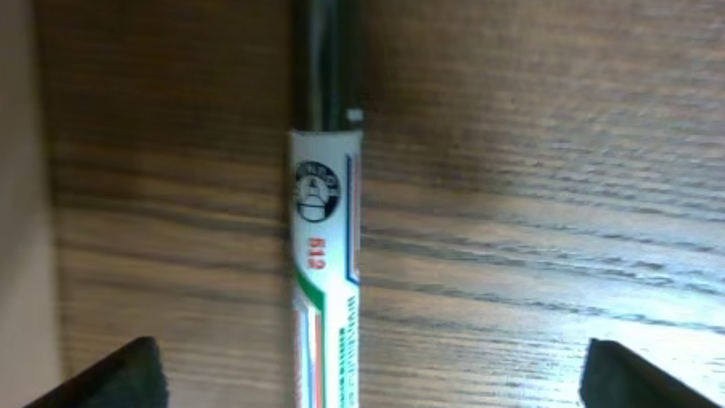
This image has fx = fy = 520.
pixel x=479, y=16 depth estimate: 11.3 cm
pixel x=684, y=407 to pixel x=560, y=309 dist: 6.3 cm
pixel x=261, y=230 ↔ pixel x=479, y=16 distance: 7.3 cm
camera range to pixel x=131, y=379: 8.4 cm
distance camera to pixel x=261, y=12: 11.7 cm
